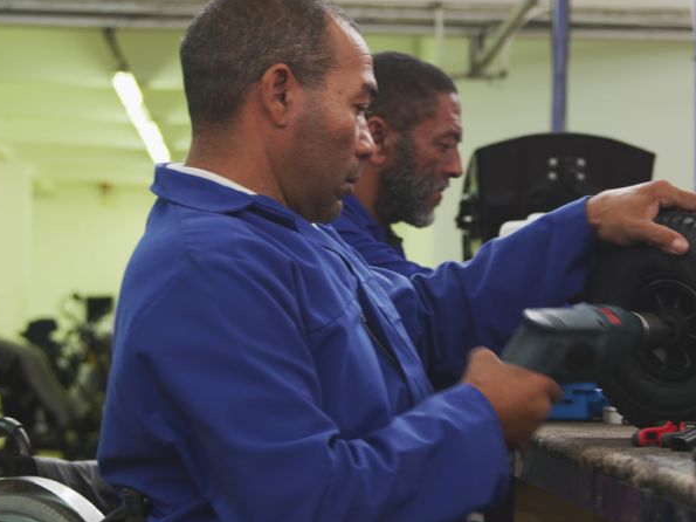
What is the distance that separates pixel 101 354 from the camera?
28.4 feet

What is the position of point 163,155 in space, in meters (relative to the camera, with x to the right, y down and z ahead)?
(-1.79, -1.03, 11.18)

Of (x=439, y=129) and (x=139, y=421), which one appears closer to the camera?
(x=139, y=421)

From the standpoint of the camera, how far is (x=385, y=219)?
8.60 feet

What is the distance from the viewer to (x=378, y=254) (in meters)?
2.22

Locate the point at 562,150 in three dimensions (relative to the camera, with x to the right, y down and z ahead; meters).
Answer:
(0.62, -0.32, 3.24)

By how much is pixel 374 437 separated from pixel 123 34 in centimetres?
630

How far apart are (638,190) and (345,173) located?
34 centimetres

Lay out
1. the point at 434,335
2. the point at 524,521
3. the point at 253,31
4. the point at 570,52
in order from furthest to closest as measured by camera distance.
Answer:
the point at 570,52
the point at 524,521
the point at 434,335
the point at 253,31

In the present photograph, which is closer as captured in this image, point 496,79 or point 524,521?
point 524,521

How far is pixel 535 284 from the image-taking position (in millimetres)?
1460

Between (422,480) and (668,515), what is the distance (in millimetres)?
228

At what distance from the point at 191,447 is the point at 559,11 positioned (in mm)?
4001

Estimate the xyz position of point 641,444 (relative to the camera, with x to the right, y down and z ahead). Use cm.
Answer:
(30, 19, 115)

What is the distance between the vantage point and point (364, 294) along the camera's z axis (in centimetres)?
129

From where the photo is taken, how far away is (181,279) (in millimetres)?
1079

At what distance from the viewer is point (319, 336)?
1.14 metres

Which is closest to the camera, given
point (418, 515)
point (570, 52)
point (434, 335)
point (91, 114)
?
point (418, 515)

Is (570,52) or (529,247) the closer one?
(529,247)

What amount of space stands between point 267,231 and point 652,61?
17.8 feet

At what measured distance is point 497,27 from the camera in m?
5.92

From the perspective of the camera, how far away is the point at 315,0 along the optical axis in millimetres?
1338

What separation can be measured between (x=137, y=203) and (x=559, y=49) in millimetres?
11512
